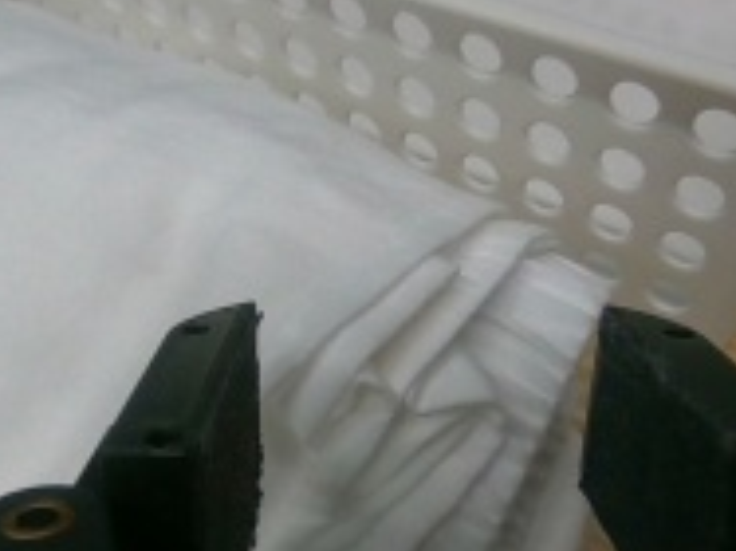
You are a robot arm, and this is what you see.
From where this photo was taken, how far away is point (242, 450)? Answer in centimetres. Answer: 8.7 centimetres
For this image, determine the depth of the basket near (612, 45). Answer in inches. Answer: 5.7 inches
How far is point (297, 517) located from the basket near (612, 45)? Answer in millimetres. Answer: 91 millimetres
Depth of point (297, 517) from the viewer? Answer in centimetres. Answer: 11.0 centimetres
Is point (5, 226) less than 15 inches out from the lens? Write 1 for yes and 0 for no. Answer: 1
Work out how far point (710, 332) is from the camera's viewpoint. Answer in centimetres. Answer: 18.3 centimetres
